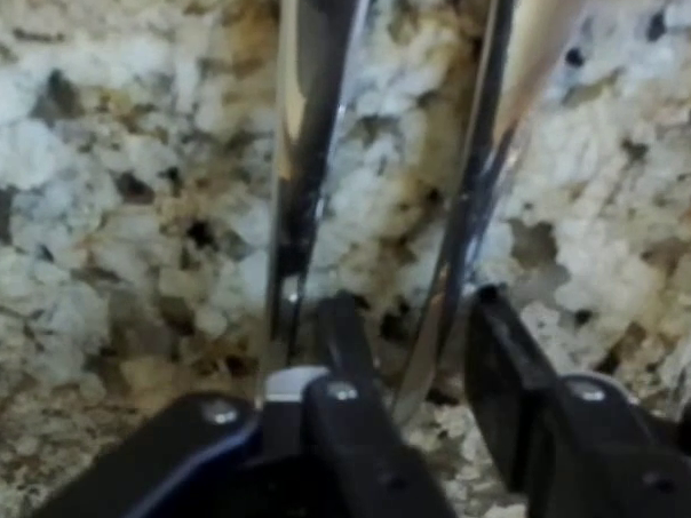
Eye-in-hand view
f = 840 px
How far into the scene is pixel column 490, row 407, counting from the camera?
16.5 cm
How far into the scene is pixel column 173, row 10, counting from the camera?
14.0 cm
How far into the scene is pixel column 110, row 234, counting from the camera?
15.8 cm
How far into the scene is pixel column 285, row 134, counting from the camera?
15.1 cm
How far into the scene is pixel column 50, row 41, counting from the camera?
14.0 cm
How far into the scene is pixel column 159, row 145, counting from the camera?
15.0 cm
